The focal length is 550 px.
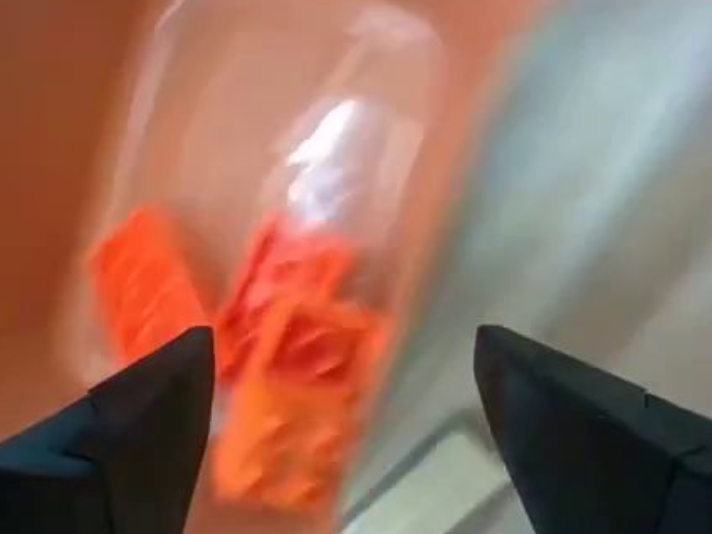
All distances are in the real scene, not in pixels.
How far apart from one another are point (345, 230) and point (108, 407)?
0.439 feet

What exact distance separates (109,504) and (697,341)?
0.20 metres

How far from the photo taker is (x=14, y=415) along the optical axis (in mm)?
176

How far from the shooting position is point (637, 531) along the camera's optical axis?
0.226 ft

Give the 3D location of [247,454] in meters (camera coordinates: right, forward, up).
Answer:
(-0.032, 0.156, -0.054)

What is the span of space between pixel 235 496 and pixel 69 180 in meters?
0.13

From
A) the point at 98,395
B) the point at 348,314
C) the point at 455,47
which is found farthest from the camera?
the point at 455,47

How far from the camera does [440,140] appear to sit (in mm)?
193

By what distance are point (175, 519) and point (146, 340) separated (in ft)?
0.34

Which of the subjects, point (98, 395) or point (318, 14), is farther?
point (318, 14)

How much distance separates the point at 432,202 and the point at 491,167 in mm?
24

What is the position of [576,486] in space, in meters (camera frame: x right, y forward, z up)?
(0.030, 0.079, -0.030)

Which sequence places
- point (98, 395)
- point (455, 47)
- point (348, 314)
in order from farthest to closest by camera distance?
point (455, 47) > point (348, 314) > point (98, 395)

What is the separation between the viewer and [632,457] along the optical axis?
0.07m

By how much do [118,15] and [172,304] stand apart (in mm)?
106

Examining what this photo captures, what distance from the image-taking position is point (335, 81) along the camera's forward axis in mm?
193

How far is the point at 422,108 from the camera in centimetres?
19.2

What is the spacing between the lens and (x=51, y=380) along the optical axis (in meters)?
0.20

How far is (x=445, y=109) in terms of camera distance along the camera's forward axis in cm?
19.1

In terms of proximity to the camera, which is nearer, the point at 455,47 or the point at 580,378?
the point at 580,378

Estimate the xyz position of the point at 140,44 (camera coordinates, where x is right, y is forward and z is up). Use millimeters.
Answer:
(-81, 194, 84)

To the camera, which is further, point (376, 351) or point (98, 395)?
point (376, 351)

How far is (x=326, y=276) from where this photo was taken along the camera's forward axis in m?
0.17
